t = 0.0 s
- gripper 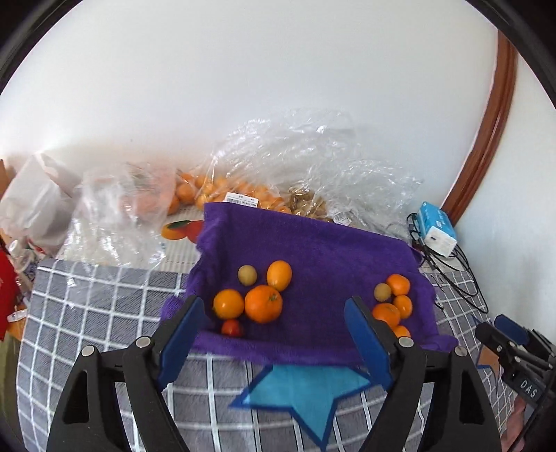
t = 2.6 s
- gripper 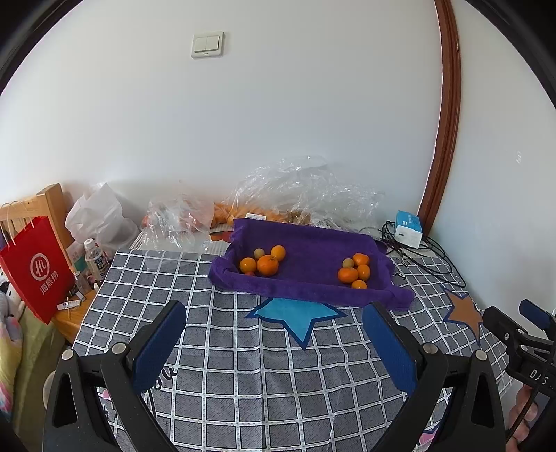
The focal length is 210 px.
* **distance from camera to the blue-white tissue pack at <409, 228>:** 54.6 centimeters
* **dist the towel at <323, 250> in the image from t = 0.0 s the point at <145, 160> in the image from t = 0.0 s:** 38.8 centimeters
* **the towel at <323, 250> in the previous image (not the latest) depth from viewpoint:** 33.5 centimeters
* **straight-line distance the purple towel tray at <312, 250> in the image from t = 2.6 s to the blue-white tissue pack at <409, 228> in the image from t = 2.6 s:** 32.1 centimeters
